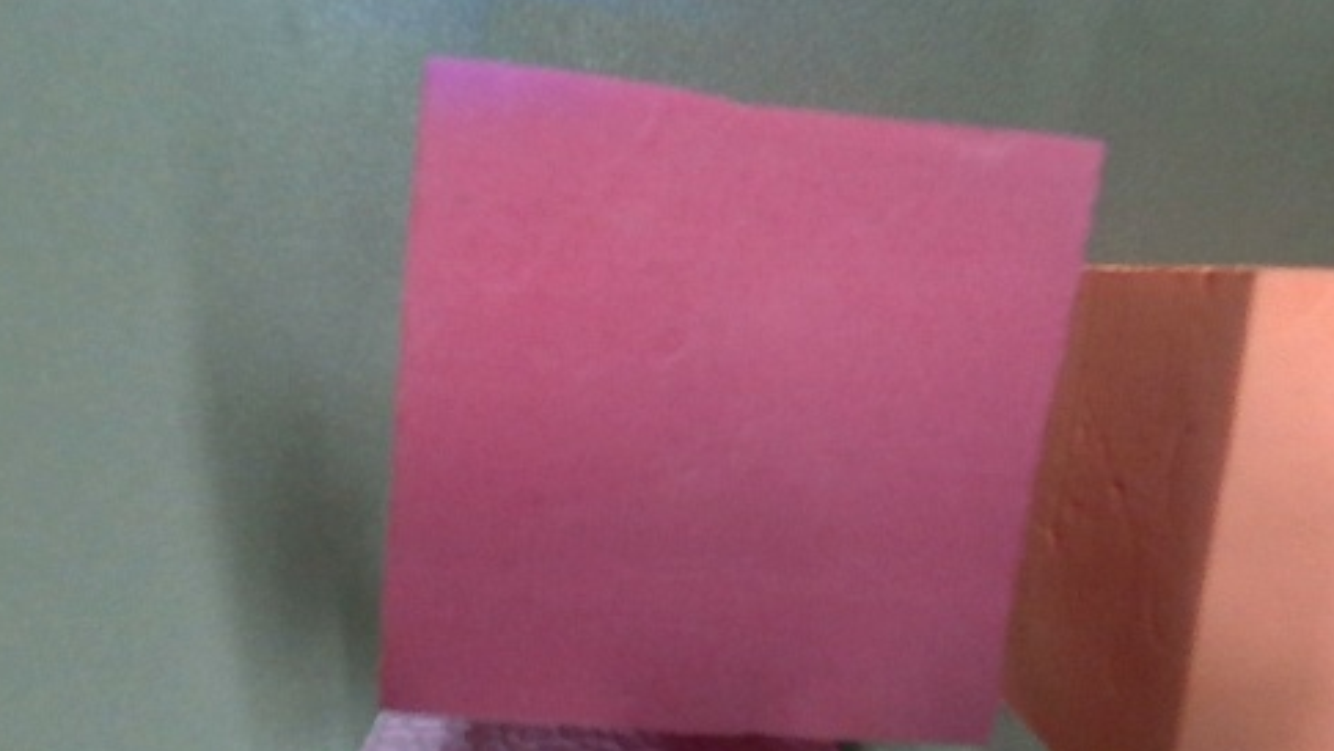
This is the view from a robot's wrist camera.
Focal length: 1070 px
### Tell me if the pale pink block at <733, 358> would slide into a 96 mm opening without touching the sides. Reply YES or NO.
YES

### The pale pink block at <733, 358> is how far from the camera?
The depth is 94 mm.

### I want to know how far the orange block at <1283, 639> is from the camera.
The depth is 106 mm.

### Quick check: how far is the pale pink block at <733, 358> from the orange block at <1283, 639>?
I get 63 mm.

